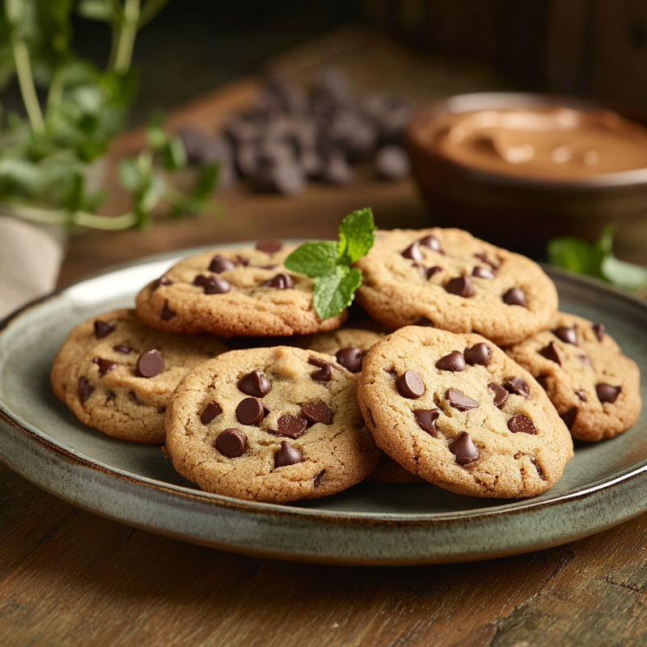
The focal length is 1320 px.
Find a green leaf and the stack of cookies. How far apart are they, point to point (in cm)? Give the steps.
Green leaf: at (314, 259), depth ~ 49.8 cm
Stack of cookies: at (354, 382), depth ~ 46.8 cm
Offset across the image ~ 4.7 cm
Depth offset = 49.8 - 46.8 = 3.0 cm
Distance = sqrt(offset across the image**2 + depth offset**2) = sqrt(4.7**2 + 3.0**2) = 5.6 cm
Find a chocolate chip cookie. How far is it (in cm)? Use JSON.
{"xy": [270, 425], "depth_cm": 44.9}
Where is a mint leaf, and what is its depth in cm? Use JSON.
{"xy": [336, 291], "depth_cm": 48.4}
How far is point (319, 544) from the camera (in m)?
0.407
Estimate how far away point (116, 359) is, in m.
0.500
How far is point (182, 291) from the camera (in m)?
0.496
